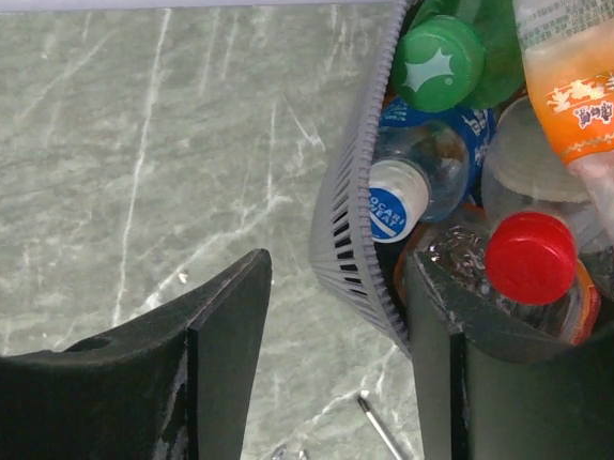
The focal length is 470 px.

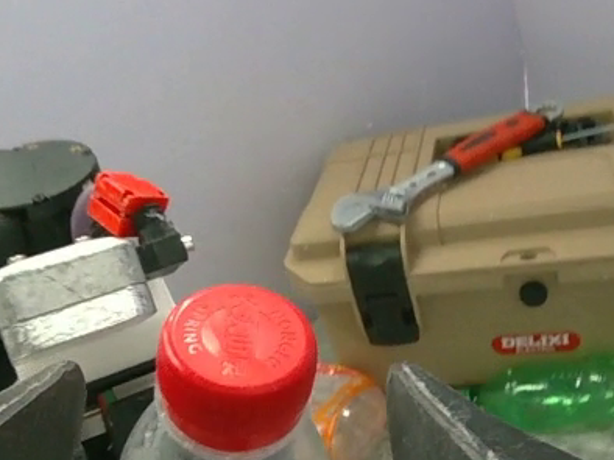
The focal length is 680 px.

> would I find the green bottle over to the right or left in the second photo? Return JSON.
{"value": "right"}
